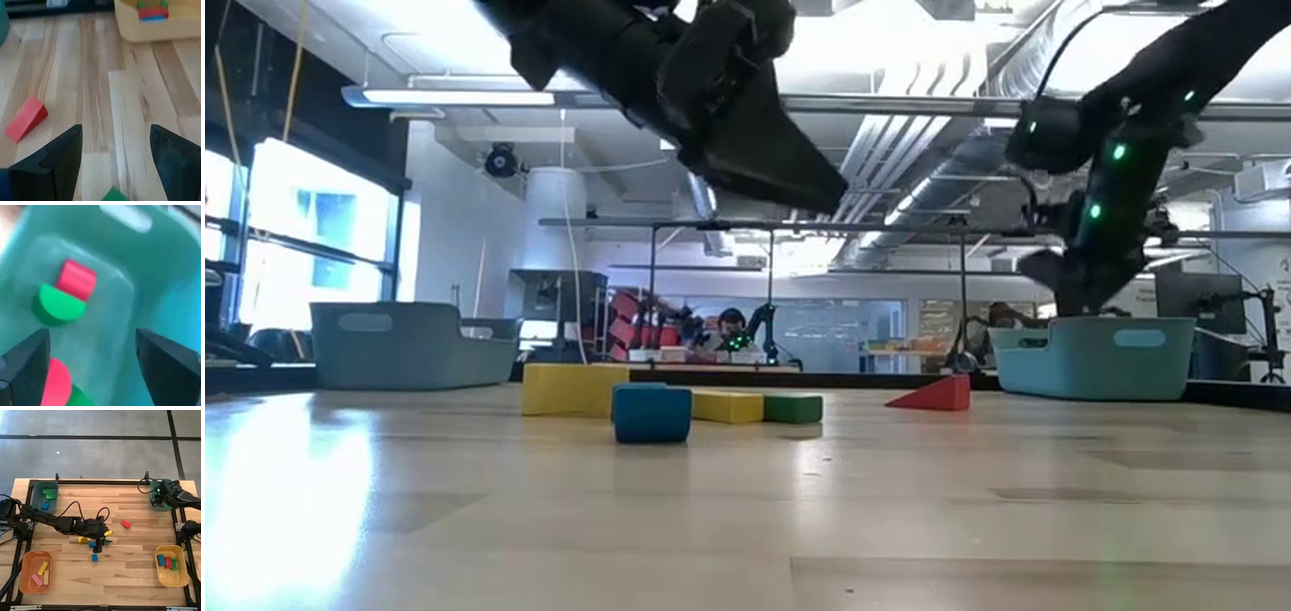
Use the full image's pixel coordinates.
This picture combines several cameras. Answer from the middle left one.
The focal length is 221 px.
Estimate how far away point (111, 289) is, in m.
0.22
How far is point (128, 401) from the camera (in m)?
0.18
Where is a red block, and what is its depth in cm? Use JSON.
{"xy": [76, 278], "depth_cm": 18.9}
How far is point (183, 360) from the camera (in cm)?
7.1
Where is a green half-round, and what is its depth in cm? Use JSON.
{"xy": [59, 305], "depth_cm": 17.5}
